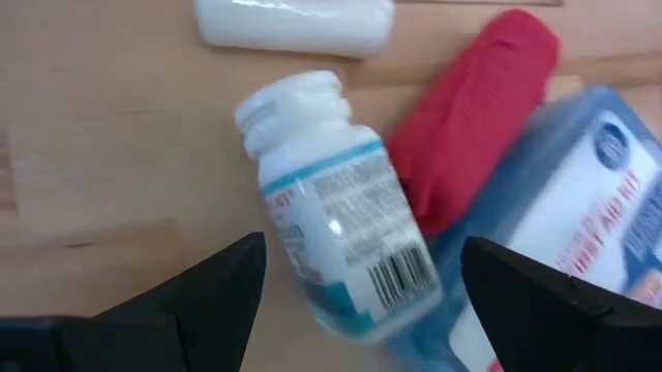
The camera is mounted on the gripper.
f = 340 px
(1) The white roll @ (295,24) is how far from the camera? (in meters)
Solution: 0.136
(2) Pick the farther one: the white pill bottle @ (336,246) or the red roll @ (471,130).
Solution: red roll
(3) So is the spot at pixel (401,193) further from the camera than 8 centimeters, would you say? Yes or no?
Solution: Yes
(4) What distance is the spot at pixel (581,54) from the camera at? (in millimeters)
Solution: 232
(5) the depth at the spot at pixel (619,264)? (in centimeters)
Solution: 13.7
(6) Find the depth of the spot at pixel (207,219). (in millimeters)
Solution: 141
